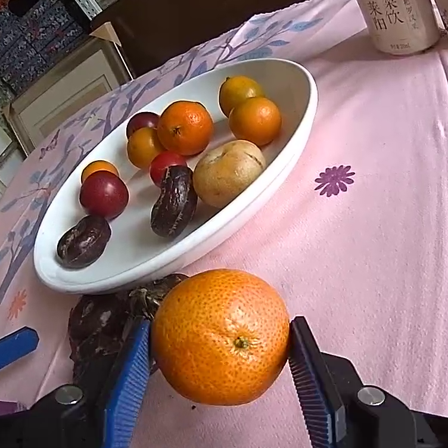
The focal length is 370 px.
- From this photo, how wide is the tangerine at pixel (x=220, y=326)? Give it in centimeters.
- 4.4 cm
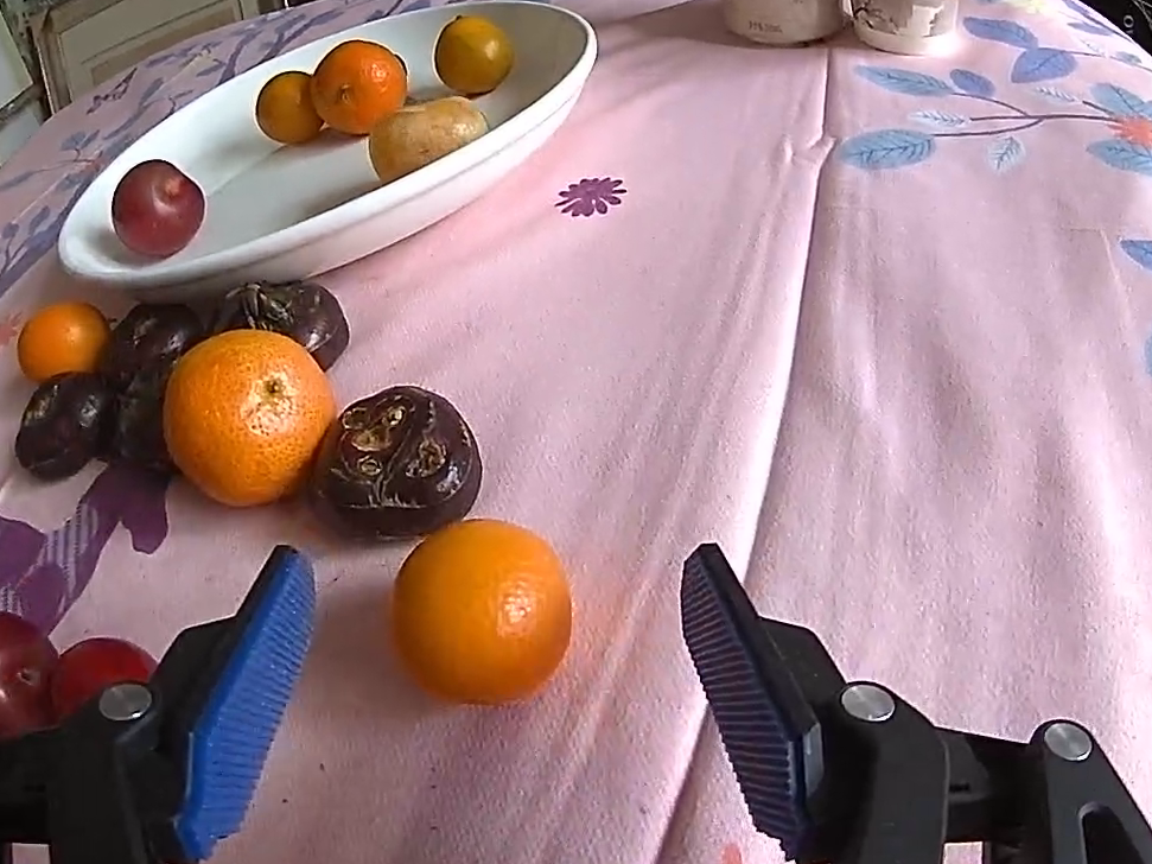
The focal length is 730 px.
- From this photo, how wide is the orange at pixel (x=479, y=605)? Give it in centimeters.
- 3.3 cm
